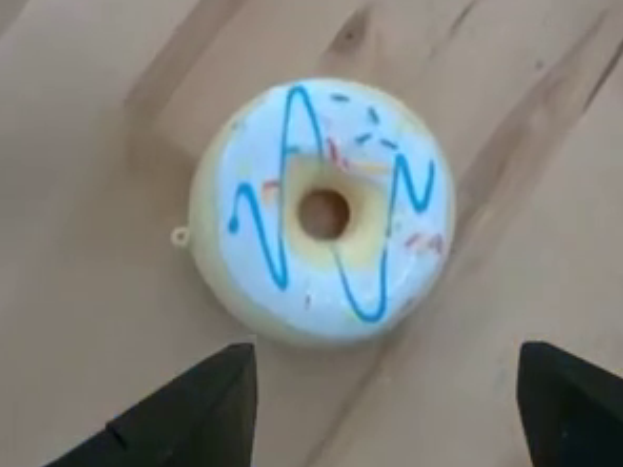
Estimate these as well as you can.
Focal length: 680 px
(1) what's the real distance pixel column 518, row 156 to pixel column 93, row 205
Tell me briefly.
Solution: Roughly 5.8 in.
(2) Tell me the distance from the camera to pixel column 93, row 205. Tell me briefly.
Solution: Depth: 8.9 in.
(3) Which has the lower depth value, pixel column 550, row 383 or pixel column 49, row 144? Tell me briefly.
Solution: Looks like pixel column 550, row 383.
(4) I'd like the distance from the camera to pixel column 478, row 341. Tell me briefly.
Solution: Roughly 9.3 in from the viewpoint.
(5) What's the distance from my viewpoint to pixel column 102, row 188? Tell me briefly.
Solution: Approximately 8.9 in.
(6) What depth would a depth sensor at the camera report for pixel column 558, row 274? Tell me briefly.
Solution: Approximately 9.5 in.
